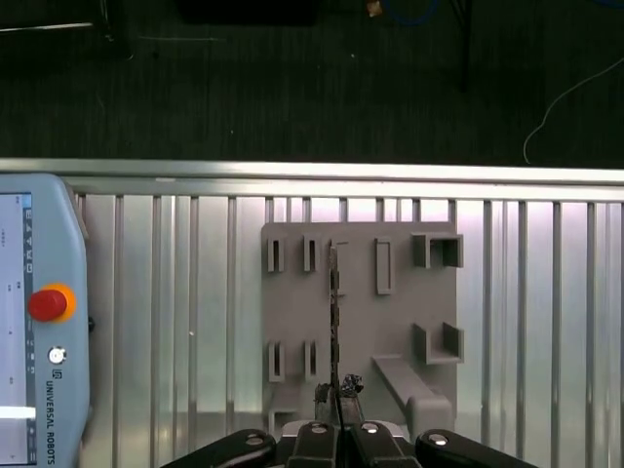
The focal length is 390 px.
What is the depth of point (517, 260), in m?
0.423
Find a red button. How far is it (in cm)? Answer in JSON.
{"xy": [49, 302], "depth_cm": 34.1}
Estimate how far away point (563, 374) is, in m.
0.424
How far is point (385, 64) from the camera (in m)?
1.250
